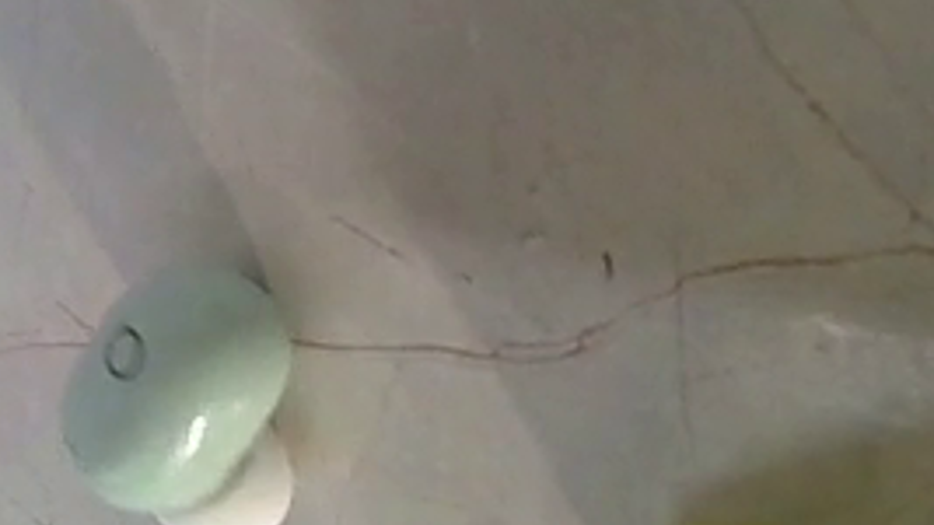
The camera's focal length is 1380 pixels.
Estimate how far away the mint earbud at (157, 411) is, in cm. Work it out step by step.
Physical size ≈ 1.8 cm
Opposite edges: (64, 411), (274, 411)
Apparent size = 274 - 64 = 210 px
Depth = focal length · physical size / apparent size = 1380 · 1.8 / 210 = 11.8 cm
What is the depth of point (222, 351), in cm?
11.1
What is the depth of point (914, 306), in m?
0.073
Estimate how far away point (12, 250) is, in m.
0.145
